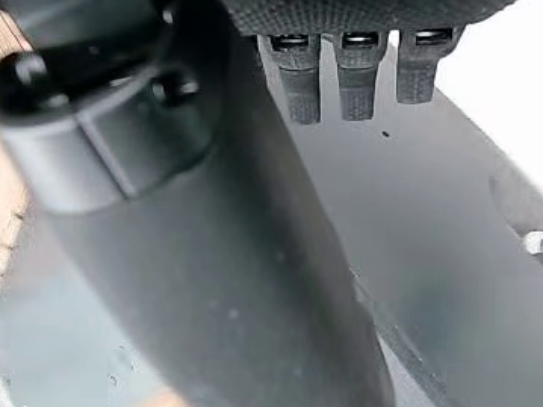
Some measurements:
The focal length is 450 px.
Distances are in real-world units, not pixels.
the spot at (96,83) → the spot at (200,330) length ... 4.0 cm.
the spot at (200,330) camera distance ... 7.4 cm.
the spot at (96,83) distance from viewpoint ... 5.7 cm.
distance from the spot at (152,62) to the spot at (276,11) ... 2.9 cm.
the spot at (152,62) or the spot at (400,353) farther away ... The spot at (400,353).
